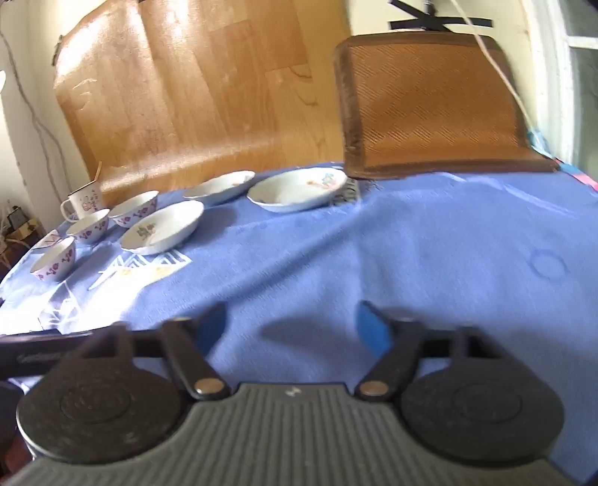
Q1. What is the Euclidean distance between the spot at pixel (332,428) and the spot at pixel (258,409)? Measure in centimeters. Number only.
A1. 1.6

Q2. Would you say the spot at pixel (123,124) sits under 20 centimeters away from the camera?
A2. no

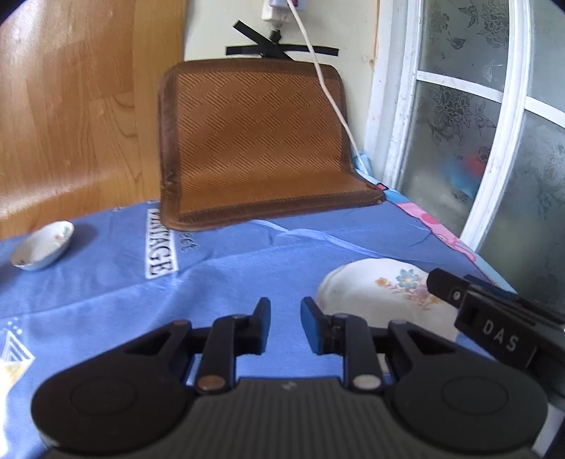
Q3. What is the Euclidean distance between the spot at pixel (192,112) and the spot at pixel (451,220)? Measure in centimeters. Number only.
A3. 52.9

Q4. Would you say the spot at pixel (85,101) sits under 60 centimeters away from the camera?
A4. yes

